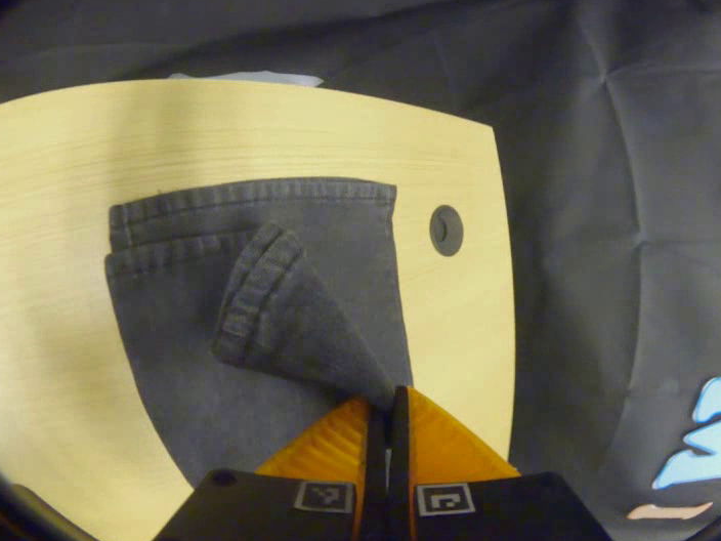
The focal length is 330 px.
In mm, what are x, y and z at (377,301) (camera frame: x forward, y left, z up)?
(290, -15, -32)

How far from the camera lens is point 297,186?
24.1 cm

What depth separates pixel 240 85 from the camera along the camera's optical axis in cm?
21.1

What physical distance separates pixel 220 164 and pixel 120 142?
0.08 m

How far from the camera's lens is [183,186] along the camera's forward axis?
19.7cm

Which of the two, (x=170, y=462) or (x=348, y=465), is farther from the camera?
(x=170, y=462)

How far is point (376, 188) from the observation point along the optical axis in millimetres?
291

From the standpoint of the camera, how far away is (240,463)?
0.20 meters

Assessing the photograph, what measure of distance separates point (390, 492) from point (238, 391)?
0.558 ft

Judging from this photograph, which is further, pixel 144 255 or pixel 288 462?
pixel 144 255

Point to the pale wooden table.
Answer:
(38, 189)

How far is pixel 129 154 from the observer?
170 millimetres

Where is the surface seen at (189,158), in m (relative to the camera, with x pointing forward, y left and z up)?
(0.198, 0.123, 0.088)

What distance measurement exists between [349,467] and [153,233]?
18.8cm

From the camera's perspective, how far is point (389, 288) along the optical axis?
0.984 feet

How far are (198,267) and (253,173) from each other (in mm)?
90

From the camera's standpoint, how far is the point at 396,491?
66mm

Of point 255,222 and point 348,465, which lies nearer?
point 348,465
